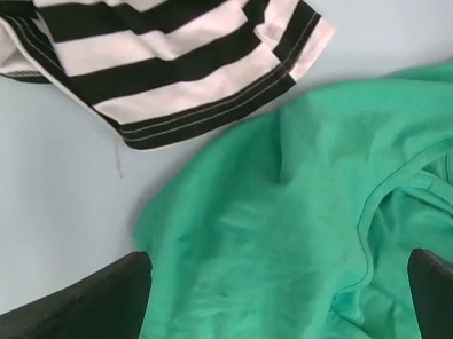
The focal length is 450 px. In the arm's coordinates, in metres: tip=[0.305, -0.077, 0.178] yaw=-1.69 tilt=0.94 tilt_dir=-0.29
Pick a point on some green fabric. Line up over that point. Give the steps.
Green fabric: at (281, 238)
Going straight down, the gripper lands at: (233, 243)
Offset right in the image: about 0.027 m
Offset up in the image: about 0.003 m
Image right, in the arm's axes = (cos(yaw), sin(yaw)) = (cos(-1.69), sin(-1.69)) = (-0.119, -0.993)
Image up, in the arm's axes = (-sin(yaw), cos(yaw)) = (0.993, -0.119)
Move = offset right * image right + offset up * image up = 0.027 * (-0.119, -0.993) + 0.003 * (0.993, -0.119) = (0.000, -0.027) m
Target = tip + move = (0.305, -0.077) + (0.000, -0.027) = (0.305, -0.104) m
Distance to move = sqrt(0.000^2 + (-0.027)^2) = 0.027 m
Lined up before moving (within 0.02 m)? 0.027 >= 0.02, so no
